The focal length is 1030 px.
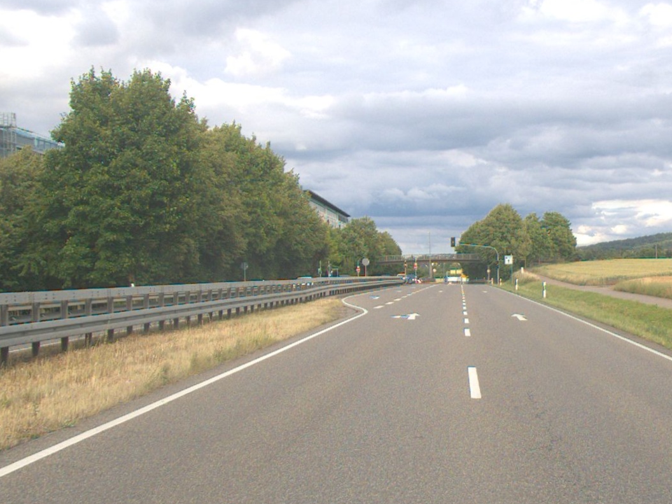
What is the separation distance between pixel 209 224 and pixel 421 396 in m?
57.4

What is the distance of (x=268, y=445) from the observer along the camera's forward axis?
903 cm

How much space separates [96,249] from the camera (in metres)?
60.7

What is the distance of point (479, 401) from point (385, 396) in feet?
3.90

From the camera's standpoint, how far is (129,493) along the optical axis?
23.4ft

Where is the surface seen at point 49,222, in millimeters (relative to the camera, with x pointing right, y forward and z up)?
(-17347, 64785, 1684)

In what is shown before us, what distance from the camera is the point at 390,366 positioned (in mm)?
16330

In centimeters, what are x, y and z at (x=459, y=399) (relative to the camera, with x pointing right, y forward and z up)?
(146, 1212, -167)

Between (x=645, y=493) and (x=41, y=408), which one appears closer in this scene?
(x=645, y=493)

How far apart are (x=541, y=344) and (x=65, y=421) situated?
1234 cm

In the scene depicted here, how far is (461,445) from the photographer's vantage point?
8856mm

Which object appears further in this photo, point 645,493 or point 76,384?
point 76,384

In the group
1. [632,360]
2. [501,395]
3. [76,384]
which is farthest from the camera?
[632,360]

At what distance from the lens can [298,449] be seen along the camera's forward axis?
871 centimetres

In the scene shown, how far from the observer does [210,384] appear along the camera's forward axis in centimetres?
1382

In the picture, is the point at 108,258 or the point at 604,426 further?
the point at 108,258

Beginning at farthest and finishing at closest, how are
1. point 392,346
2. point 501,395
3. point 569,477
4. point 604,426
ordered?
point 392,346 > point 501,395 > point 604,426 > point 569,477

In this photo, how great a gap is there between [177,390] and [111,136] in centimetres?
4828

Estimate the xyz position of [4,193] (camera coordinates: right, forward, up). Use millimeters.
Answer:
(-21907, 71060, 3718)

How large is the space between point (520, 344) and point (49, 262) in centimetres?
4713

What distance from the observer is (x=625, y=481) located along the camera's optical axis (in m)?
7.28

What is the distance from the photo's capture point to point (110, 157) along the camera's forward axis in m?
59.3

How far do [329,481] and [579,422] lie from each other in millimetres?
3735
